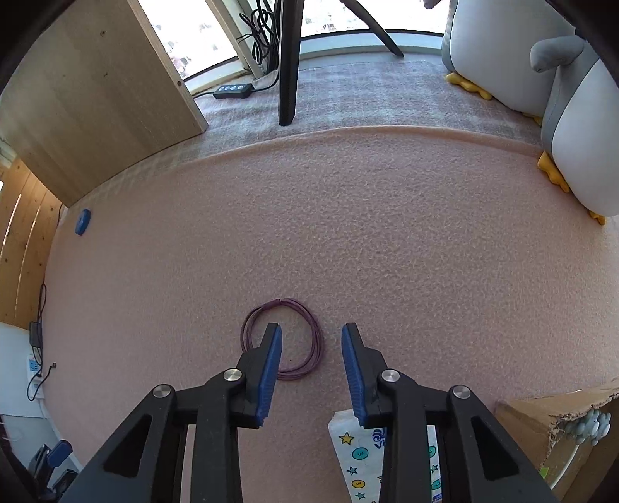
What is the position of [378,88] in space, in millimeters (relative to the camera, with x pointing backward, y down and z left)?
(-189, -187, -70)

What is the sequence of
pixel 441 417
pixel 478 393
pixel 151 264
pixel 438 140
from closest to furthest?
pixel 441 417
pixel 478 393
pixel 438 140
pixel 151 264

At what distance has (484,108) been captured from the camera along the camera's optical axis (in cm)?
15.2

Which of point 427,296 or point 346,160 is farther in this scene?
point 346,160

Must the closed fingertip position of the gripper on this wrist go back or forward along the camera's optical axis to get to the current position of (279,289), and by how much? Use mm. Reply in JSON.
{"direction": "forward", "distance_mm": 25}

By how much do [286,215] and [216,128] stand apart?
17.0 centimetres

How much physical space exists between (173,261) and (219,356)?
97 millimetres

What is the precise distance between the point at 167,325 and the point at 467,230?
0.238 meters

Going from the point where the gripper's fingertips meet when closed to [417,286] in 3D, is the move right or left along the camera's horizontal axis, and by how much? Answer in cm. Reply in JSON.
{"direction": "right", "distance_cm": 6.2}

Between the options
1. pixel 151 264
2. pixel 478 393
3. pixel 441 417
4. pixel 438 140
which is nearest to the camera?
pixel 441 417

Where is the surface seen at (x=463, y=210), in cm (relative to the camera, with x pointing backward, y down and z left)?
(-13.6, -4.0, -10.4)

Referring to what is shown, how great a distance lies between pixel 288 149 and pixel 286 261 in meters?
0.103

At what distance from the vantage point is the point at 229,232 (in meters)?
0.177

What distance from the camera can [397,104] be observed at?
0.580ft

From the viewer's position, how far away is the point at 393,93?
0.598ft

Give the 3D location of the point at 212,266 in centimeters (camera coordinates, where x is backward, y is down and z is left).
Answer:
(-17.3, -0.1, 7.6)

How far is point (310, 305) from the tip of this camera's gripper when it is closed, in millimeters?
22

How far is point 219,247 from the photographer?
176mm

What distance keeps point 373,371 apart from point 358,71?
29.9cm

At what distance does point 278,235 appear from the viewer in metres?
0.165

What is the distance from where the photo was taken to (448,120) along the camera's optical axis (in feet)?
0.519

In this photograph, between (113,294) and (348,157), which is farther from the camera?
(113,294)

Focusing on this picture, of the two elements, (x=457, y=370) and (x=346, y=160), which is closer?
(x=457, y=370)

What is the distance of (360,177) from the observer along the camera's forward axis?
0.529 ft

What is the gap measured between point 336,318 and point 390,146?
0.448 feet

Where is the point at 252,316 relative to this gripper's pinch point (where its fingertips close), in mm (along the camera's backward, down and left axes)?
(-23, -5, 39)

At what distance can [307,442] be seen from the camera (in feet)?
0.398
